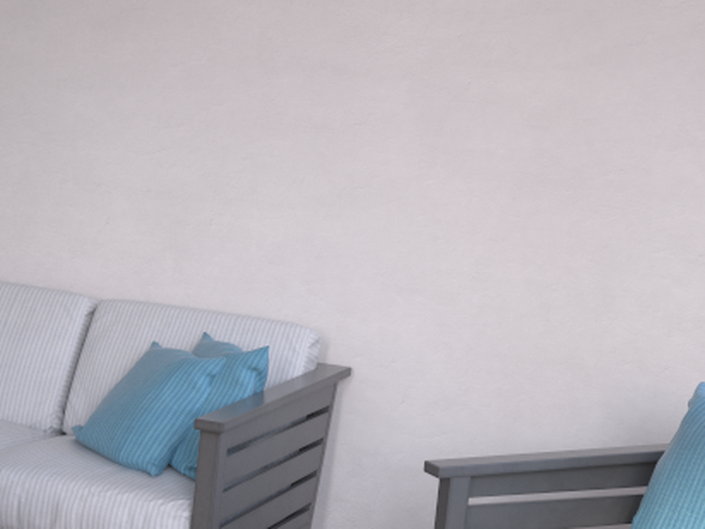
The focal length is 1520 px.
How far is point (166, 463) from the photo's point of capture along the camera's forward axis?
147 inches

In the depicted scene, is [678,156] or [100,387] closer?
[678,156]

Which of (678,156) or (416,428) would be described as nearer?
(678,156)

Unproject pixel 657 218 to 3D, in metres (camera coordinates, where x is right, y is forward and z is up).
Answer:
(0.80, 3.93, 0.12)

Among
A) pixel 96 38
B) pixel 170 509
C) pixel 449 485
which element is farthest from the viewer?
pixel 96 38

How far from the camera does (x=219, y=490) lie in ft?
11.5

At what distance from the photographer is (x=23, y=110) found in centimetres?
459

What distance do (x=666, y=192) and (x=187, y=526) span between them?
4.87ft

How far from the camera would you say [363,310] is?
422 centimetres

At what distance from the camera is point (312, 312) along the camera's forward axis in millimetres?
4273

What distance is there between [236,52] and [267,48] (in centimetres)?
10

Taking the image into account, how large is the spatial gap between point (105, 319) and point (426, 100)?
1.08 m

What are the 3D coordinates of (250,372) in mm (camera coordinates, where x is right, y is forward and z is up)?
(-249, 3774, -265)

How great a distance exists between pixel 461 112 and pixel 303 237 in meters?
0.57

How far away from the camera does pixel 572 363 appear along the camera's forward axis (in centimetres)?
401

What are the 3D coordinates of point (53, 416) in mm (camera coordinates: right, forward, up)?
(-812, 4231, -415)

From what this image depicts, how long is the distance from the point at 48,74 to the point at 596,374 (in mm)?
1849

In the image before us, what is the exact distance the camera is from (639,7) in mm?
3931

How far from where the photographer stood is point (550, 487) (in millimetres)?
3321

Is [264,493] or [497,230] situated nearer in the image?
[264,493]

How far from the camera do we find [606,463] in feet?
10.9

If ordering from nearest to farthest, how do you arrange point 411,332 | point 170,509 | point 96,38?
point 170,509 < point 411,332 < point 96,38

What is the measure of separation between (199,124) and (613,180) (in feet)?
3.99
